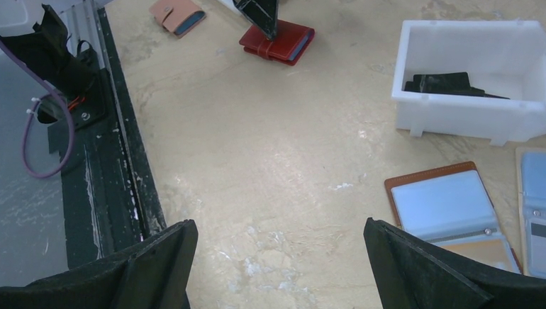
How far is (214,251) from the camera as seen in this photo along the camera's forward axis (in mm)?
389

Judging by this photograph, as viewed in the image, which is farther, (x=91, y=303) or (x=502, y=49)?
(x=502, y=49)

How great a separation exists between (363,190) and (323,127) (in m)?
0.107

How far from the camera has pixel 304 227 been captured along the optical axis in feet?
1.222

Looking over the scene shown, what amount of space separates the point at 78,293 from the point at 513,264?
36.5cm

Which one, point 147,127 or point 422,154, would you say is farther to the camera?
point 147,127

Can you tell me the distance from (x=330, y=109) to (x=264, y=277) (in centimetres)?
24.1

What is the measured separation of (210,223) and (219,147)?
11.4 cm

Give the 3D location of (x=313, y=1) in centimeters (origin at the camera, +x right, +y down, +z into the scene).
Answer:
(7.2, -27.3, 55.1)

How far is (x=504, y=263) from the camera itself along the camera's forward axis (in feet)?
0.954

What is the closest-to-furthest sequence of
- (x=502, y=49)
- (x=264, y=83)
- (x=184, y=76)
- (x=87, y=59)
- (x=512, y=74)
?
1. (x=502, y=49)
2. (x=512, y=74)
3. (x=264, y=83)
4. (x=184, y=76)
5. (x=87, y=59)

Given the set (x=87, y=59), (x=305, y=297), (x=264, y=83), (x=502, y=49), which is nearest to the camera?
(x=305, y=297)

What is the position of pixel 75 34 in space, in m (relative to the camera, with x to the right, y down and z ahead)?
(-0.436, -0.266, 0.695)

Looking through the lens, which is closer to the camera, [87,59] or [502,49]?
[502,49]

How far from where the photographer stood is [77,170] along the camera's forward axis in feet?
1.656

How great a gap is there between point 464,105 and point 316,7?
335 millimetres

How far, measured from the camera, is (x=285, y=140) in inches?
17.11

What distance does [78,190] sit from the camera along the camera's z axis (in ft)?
1.587

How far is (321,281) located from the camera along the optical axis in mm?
340

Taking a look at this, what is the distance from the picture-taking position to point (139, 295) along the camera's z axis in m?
0.092

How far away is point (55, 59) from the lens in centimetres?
50.3

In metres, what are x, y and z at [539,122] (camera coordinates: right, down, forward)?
(0.271, -0.032, 0.300)

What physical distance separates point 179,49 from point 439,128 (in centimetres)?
46.8
